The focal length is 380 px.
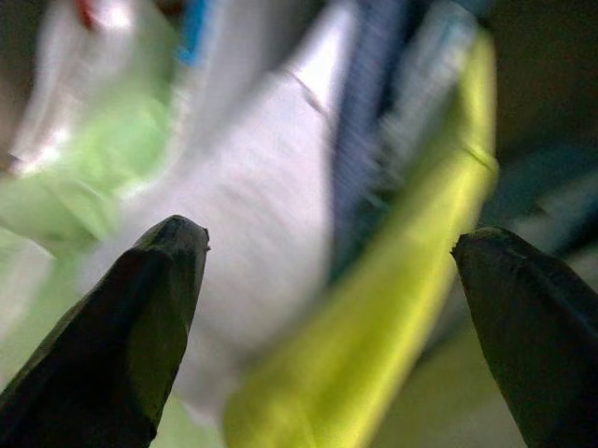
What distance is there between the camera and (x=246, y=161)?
0.14 metres

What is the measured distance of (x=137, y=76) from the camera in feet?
0.65

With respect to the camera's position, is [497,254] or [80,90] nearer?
[497,254]

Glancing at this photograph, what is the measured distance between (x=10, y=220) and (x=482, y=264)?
0.948 feet

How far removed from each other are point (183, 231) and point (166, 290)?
0.069 ft

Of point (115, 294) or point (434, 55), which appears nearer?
point (115, 294)

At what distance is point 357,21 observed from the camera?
146 mm

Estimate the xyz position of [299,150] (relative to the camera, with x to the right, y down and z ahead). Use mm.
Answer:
(0, -25, 137)

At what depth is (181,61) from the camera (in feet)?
0.60

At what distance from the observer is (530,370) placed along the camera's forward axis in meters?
0.07

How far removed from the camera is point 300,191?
14.2 centimetres

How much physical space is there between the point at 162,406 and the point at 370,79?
0.13 meters

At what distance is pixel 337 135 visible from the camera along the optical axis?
0.490 feet

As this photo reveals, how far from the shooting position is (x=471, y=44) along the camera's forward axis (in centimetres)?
14.8

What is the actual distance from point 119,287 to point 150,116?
162 mm

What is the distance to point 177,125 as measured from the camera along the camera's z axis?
20.3 cm

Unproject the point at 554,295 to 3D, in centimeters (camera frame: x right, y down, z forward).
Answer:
(4.6, 1.4, 6.7)

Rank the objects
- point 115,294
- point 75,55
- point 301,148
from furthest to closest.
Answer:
1. point 75,55
2. point 301,148
3. point 115,294

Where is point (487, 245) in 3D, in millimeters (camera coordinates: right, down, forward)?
(44, 6, 89)

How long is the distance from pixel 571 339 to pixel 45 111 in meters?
0.27

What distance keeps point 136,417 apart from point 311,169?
0.10m

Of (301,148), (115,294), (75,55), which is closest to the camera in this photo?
(115,294)

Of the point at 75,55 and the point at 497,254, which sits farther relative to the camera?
the point at 75,55
